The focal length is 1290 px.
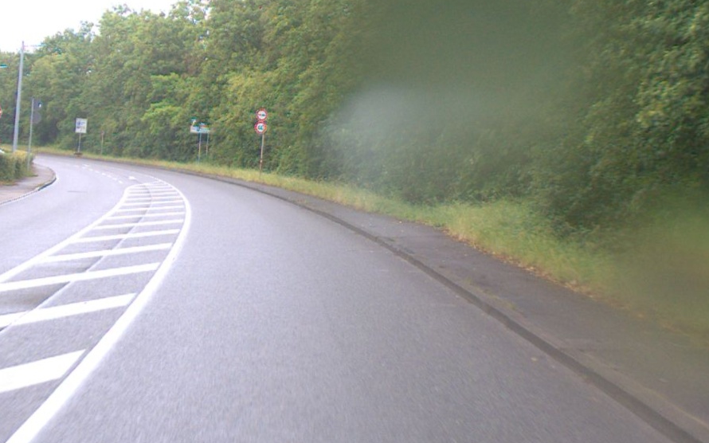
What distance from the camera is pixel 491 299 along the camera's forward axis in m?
13.6

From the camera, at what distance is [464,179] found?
99.3ft

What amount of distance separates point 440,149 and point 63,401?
23816 millimetres

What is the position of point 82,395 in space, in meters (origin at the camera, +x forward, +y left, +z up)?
(8.35, 1.76, -1.07)

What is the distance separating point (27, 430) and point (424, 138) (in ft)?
97.0

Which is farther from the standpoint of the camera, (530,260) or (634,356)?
(530,260)

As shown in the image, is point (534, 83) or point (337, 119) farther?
point (337, 119)

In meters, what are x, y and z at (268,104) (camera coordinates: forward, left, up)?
(76.31, 5.16, 6.61)

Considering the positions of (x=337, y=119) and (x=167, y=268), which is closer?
(x=167, y=268)

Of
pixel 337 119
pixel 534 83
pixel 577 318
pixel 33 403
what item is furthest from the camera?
pixel 337 119

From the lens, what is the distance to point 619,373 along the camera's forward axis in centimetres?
907

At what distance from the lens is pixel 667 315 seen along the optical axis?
12216 millimetres

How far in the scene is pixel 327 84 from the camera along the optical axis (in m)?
55.2

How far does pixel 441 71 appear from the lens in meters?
29.9

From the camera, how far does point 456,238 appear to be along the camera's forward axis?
23.1 meters

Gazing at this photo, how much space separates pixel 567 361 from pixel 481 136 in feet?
66.0

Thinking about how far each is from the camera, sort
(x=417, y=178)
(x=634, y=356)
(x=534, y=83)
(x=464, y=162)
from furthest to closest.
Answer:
(x=417, y=178)
(x=464, y=162)
(x=534, y=83)
(x=634, y=356)

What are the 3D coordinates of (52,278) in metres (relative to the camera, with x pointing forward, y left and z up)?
(16.21, 3.82, -0.68)

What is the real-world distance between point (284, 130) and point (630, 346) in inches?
2337

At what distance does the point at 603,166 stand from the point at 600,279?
495 cm

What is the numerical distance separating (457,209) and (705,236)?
10259mm

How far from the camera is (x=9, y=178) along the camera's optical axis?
2029 inches

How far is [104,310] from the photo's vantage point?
13.0 meters
